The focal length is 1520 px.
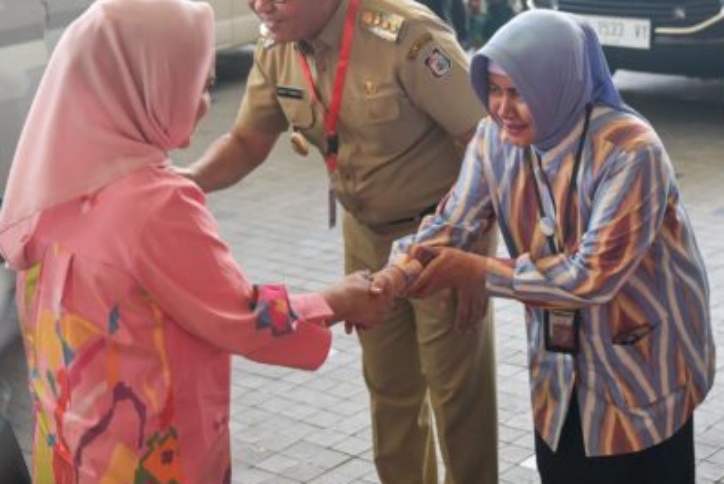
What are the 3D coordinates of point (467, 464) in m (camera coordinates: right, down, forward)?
(0.28, 0.60, 4.10)

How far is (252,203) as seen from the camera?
8190 mm

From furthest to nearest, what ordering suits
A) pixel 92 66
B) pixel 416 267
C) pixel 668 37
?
pixel 668 37, pixel 416 267, pixel 92 66

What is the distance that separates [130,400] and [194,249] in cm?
32

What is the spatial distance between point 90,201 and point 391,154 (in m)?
1.23

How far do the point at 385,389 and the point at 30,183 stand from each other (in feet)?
5.13

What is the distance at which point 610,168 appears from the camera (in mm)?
3276

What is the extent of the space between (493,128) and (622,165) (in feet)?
1.30

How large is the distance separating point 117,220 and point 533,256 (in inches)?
41.1

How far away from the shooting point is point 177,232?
9.34 feet

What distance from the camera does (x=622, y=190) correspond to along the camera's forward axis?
3236mm

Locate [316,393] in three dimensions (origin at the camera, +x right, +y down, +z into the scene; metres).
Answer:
(-0.17, 0.56, 5.62)

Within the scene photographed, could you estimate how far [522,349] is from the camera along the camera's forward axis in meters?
6.02

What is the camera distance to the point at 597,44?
11.3ft

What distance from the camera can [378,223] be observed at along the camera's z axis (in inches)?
159

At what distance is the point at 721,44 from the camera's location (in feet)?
29.8

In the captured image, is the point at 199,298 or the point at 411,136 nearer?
the point at 199,298

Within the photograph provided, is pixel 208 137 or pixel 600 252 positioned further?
pixel 208 137

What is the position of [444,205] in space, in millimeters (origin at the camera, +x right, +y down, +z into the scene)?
(197, -88, 3670)

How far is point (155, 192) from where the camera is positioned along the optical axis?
286 cm

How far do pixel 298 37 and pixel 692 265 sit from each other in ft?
3.83

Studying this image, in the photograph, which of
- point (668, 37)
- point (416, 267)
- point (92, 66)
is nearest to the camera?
point (92, 66)
